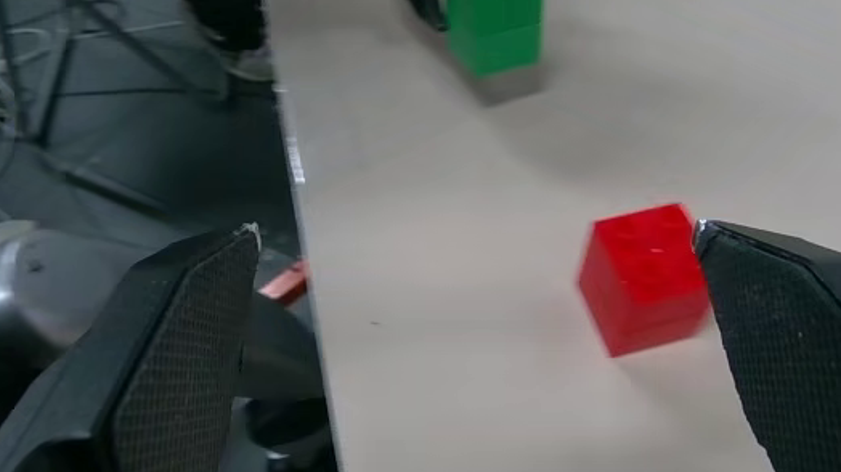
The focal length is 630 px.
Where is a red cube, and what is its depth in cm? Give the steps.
Pixel: (641, 278)
Opposite edges: (627, 216), (657, 344)
Span in pixels = √((657 − 627)² + (344 − 216)²) = 131 px
True span ≈ 4.1 cm
Depth = focal length × true span / span in pixels = 630 × 4.1 / 131 = 19.7 cm
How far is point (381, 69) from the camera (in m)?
0.30
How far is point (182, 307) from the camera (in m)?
0.07
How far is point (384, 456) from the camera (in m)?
0.19
